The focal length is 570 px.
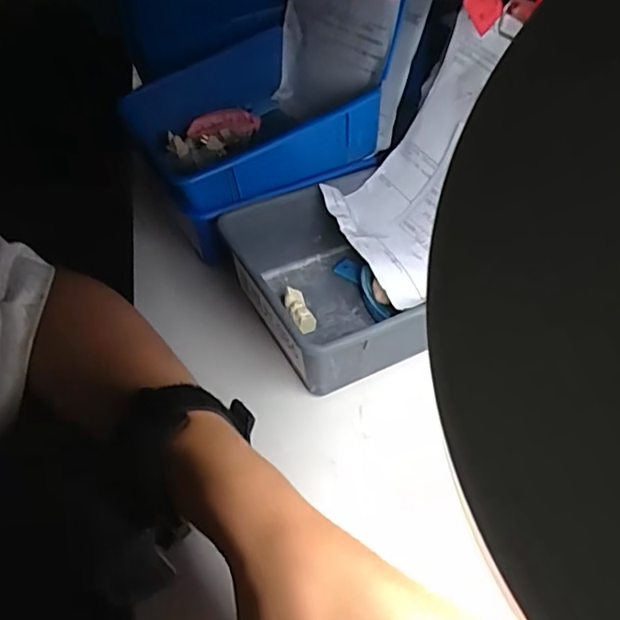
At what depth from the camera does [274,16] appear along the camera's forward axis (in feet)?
1.725

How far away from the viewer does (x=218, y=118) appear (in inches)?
20.07

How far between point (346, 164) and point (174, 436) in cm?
29.5

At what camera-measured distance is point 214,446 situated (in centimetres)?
24.3

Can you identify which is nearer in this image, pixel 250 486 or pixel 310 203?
pixel 250 486

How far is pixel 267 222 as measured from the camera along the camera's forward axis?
1.467 ft

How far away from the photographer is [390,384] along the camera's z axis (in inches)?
15.72

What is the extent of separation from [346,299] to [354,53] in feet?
0.640

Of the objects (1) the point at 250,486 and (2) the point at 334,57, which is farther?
(2) the point at 334,57

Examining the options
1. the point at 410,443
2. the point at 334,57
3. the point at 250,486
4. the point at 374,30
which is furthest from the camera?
the point at 334,57

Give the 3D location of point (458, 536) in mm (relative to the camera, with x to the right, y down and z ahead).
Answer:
(87, 132, 335)

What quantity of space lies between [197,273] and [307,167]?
0.456 ft

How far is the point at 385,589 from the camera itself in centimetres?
19.6

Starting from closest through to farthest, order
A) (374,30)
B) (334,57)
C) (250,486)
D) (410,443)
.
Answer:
(250,486) → (410,443) → (374,30) → (334,57)

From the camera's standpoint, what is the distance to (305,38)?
0.516 metres

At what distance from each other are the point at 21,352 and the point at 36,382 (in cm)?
2.0

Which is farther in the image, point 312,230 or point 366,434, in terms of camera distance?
point 312,230

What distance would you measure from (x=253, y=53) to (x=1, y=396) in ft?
1.233

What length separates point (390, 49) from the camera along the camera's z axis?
1.407 ft

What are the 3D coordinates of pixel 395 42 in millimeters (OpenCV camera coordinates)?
(64, -199, 428)

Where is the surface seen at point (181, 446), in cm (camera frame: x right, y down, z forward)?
(-5.6, 5.9, 24.7)

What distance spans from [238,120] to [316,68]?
0.081 meters

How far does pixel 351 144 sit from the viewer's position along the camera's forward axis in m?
0.460
